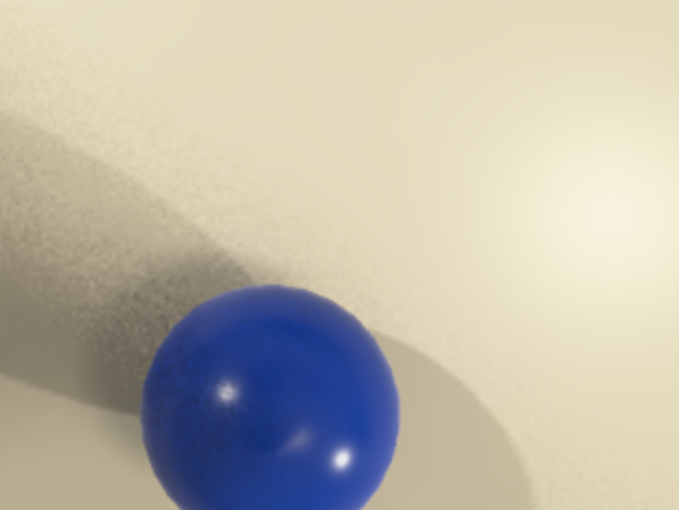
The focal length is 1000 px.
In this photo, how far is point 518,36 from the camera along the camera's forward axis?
0.920 ft

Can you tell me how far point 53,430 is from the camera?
0.943 ft

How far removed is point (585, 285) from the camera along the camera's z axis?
292mm

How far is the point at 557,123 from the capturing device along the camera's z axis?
28.5 centimetres

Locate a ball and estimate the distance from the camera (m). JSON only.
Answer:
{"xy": [270, 414], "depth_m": 0.224}

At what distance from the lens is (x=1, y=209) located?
27.7cm

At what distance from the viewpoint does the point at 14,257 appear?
10.99 inches
